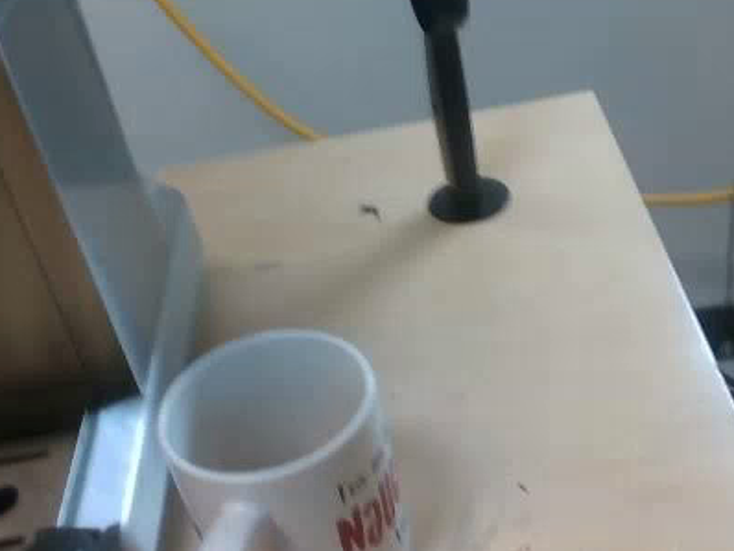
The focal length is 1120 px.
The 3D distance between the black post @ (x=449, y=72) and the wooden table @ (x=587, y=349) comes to 17.9cm.
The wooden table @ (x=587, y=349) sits 55.2cm from the camera.
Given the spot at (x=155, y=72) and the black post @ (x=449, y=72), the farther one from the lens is the spot at (x=155, y=72).
